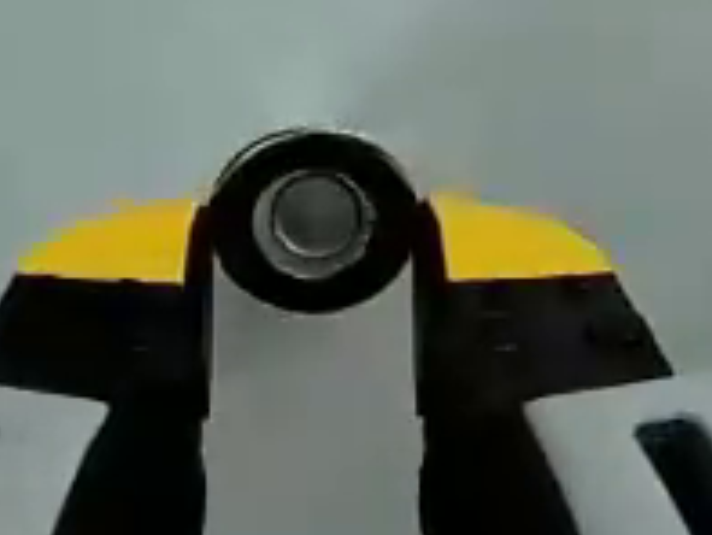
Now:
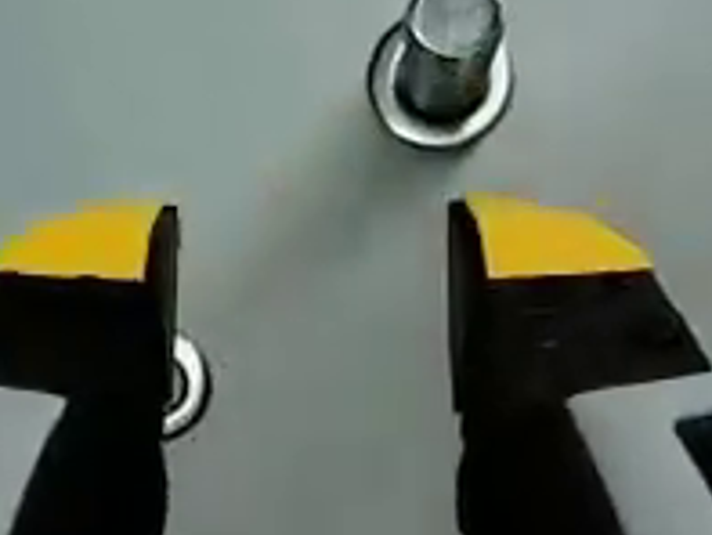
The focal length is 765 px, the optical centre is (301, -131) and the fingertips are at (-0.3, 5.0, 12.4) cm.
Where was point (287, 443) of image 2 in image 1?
[262, 466]
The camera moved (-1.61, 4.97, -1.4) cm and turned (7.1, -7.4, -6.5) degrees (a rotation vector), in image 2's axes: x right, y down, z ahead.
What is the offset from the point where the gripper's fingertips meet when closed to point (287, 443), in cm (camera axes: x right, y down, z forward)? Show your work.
In image 1: (262, 466)
Lens distortion: too large to triangulate
Depth by eye ≈ 15.5 cm
Right of the camera ≈ -0.4 cm
Down from the camera ≈ 14.7 cm
From the fingertips = (right, down, depth) − fingertips = (-0.4, 14.7, 15.5) − (-0.3, 5.0, 12.4) = (-0.1, 9.7, 3.1) cm
Between the fingers? no
